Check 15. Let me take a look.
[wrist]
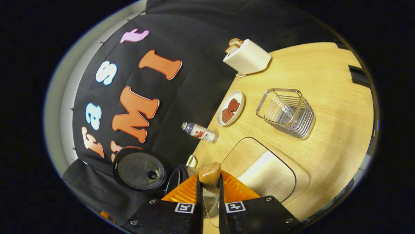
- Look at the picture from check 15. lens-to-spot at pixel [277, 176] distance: 7.0 in
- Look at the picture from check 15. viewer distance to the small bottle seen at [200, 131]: 20.6 in
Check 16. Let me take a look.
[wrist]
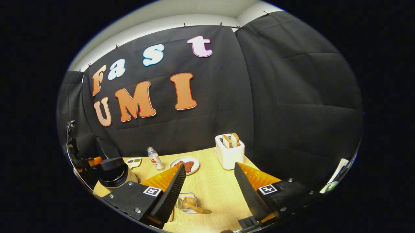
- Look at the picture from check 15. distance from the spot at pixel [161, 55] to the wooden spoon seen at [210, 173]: 32.2 in
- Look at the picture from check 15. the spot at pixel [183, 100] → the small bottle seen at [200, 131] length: 12.3 in
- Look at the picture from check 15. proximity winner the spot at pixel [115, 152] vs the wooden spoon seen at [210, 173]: the wooden spoon seen at [210, 173]
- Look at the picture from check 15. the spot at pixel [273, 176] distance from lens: 7.4 in
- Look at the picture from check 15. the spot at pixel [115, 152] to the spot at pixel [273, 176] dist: 42.6 in
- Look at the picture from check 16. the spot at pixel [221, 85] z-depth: 29.9 in
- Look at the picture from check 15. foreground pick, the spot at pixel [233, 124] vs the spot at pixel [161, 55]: the spot at pixel [233, 124]
